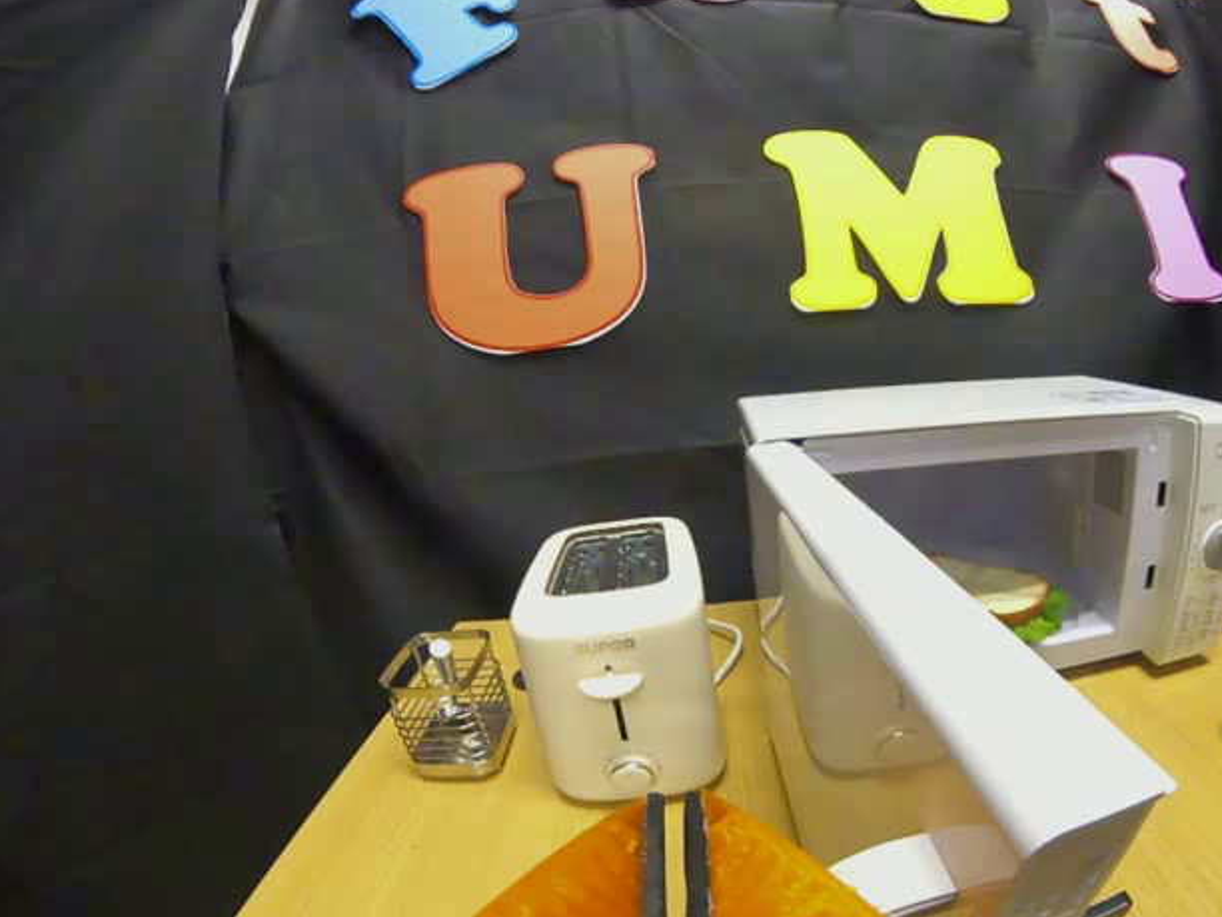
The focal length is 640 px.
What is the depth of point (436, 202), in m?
0.631
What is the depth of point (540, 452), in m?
0.727
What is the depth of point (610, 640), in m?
0.345
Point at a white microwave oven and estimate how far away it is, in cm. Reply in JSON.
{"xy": [1173, 490], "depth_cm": 39.0}
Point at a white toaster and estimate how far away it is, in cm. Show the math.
Location: (621, 660)
Endpoints: (524, 677), (713, 645)
Size in pixels = √((713 - 524)² + (677 - 645)²) = 192 px
True size ≈ 11.3 cm
Depth = focal length · true size / size in pixels = 640 · 11.3 / 192 = 37.7 cm
